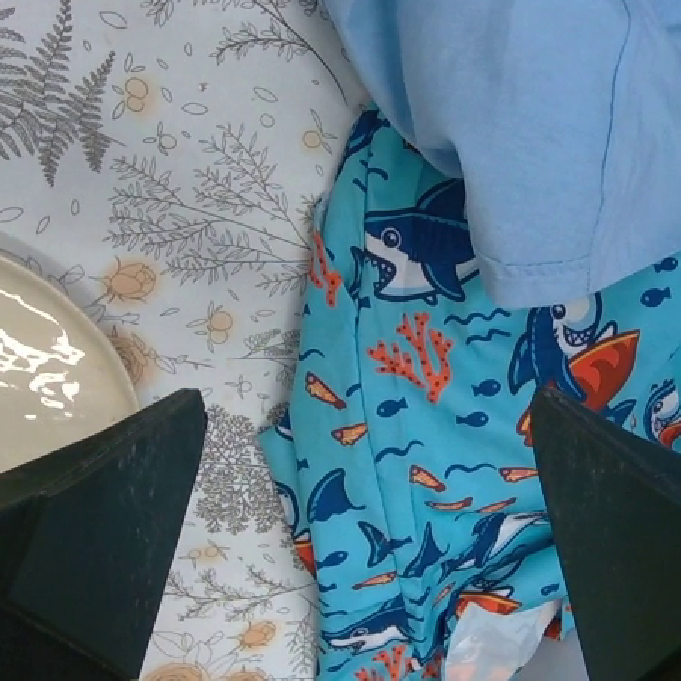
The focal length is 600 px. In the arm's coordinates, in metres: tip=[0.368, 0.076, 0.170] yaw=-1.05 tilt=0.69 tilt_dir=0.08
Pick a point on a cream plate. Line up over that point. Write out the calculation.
Cream plate: pixel (3, 375)
Where the gripper would land: (262, 287)
Gap right in the image ≈ -0.116 m
Gap up in the image ≈ -0.031 m
Image right, in the arm's axes = (cos(yaw), sin(yaw)) = (cos(-1.05), sin(-1.05)) = (0.498, -0.867)
Image up, in the arm's axes = (-sin(yaw), cos(yaw)) = (0.867, 0.498)
Move = gap right × image right + gap up × image up = -0.116 × (0.498, -0.867) + (-0.031) × (0.867, 0.498) = (-0.085, 0.085) m
Target = tip + move = (0.368, 0.076) + (-0.085, 0.085) = (0.283, 0.161) m
Distance to move = √((-0.085)² + 0.085²) = 0.120 m
Already lined up (within 0.02 m)? 0.120 ≥ 0.02, so no
